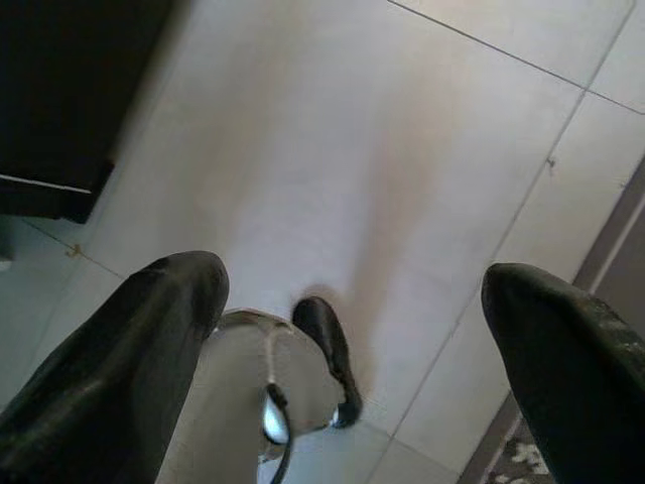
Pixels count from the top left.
depth of the spot at (572, 363) ... 69 mm
the spot at (373, 460) distance from the spot at (329, 182) ... 439 mm
the spot at (373, 460) z distance from camera ... 637 mm
estimated depth of the spot at (115, 330) ... 63 mm
